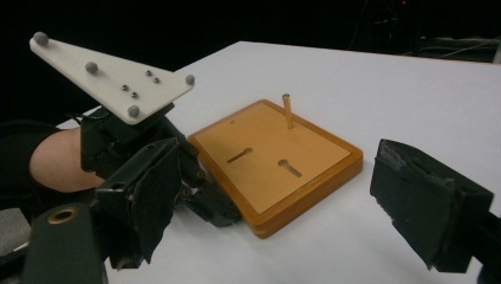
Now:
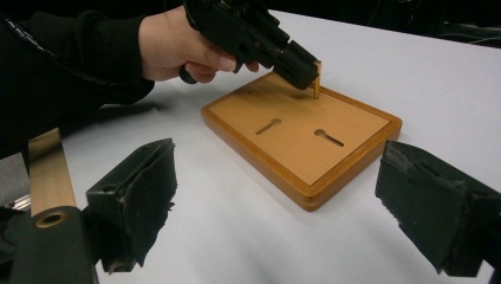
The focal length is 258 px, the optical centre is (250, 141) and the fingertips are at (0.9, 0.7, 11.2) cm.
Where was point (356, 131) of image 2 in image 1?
[316, 163]
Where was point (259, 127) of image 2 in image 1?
[231, 155]
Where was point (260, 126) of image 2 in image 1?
[233, 154]
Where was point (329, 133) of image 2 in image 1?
[291, 163]
